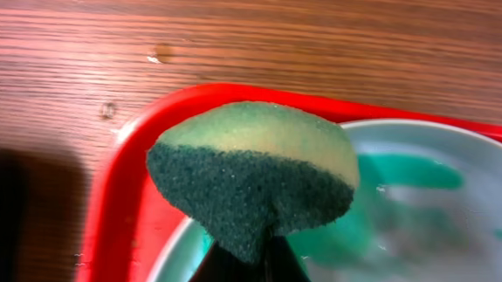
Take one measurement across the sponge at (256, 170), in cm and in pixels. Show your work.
Actual size: about 3.9 cm
Edge pixels: (222, 106), (289, 233)
Size in pixels = sqrt((289 - 222)^2 + (233 - 106)^2) = 144 px
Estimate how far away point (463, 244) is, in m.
0.122
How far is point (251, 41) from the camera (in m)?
0.128
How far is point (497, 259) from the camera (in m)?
0.121
